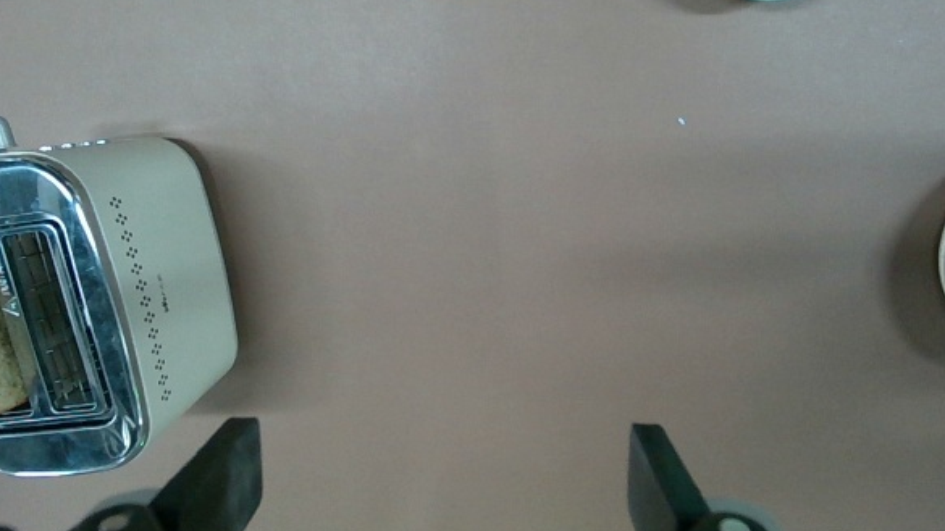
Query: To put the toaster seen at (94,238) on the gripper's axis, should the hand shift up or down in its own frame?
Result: up
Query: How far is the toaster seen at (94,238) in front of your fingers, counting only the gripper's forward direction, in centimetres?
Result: 28 centimetres
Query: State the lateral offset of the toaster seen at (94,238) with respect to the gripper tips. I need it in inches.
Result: left: 11 inches
